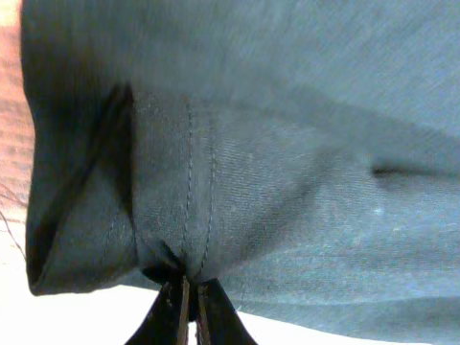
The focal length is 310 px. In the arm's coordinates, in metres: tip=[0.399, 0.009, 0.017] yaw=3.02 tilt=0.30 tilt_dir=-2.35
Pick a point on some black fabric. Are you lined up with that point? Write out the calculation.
Black fabric: pixel (292, 175)
Spot straight below the gripper: (180, 249)
Offset right in the image ≈ 0.037 m
Offset up in the image ≈ 0.030 m
Image right, in the arm's axes = (cos(yaw), sin(yaw)) = (cos(3.02), sin(3.02)) = (-0.993, 0.121)
Image up, in the arm's axes = (-sin(yaw), cos(yaw)) = (-0.121, -0.993)
Move = offset right * image right + offset up * image up = 0.037 * (-0.993, 0.121) + 0.030 * (-0.121, -0.993) = (-0.040, -0.025) m
New position = tip + move = (0.399, 0.009) + (-0.040, -0.025) = (0.359, -0.016) m
Distance to move = sqrt((-0.040)^2 + (-0.025)^2) = 0.047 m
Lined up (within 0.02 m)? 0.047 >= 0.02, so no
